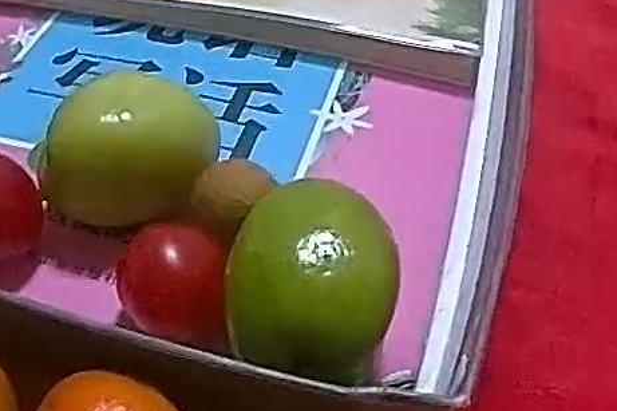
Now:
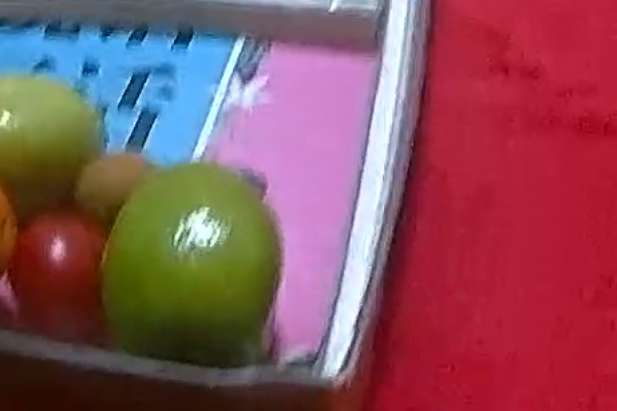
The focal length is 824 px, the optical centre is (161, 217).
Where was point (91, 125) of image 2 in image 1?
[207, 133]
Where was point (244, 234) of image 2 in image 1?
[369, 256]
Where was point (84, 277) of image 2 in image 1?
[202, 281]
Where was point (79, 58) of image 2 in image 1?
[182, 65]
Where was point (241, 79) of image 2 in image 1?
[342, 106]
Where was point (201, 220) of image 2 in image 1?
[326, 238]
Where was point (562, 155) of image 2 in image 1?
out of view
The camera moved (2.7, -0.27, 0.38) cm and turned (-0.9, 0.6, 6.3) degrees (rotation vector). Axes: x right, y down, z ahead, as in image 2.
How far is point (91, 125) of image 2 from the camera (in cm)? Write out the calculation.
In image 1: (207, 133)
Lens distortion: small
Corrected for the turn = (207, 133) rotated by (0.9, -0.6, -6.3) degrees = (188, 116)
Disparity in x = 188 - 91 = 97 px
Pixels from centre = 188 - 161 = 27 px
Depth = (focal length · move right - pixels from centre · move ahead) / disparity = (824 · 2.7 - 27 · 0.38) / 97 = (2224.8 - 10.26) / 97 = 2214.54 / 97 = 22.8 cm
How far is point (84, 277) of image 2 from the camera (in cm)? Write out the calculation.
In image 1: (202, 281)
Lens distortion: small
Corrected for the turn = (202, 281) rotated by (0.9, -0.6, -6.3) degrees = (199, 264)
Disparity in x = 199 - 84 = 115 px
Pixels from centre = 199 - 161 = 38 px
Depth = (focal length · move right - pixels from centre · move ahead) / disparity = (824 · 2.7 - 38 · 0.38) / 115 = (2224.8 - 14.44) / 115 = 2210.36 / 115 = 19.2 cm
